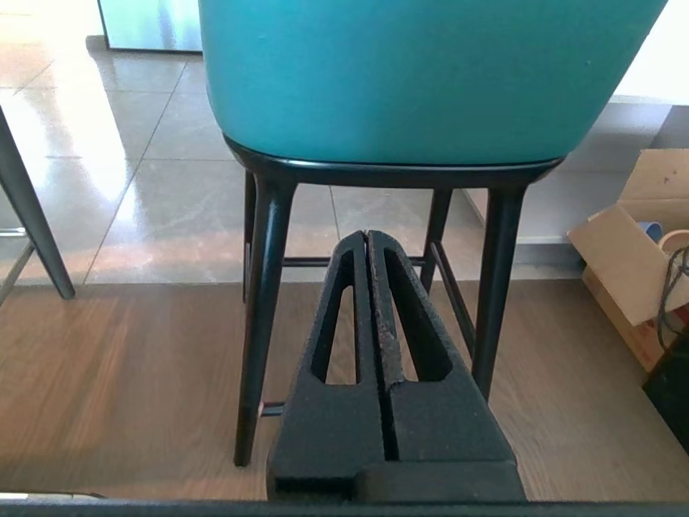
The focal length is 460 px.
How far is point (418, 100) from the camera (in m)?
0.364
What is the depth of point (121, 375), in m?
0.872
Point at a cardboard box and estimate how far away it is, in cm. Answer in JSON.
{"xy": [675, 187], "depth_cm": 102.4}
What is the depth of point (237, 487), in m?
0.739
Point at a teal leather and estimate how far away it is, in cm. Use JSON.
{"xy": [372, 81], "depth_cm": 34.9}
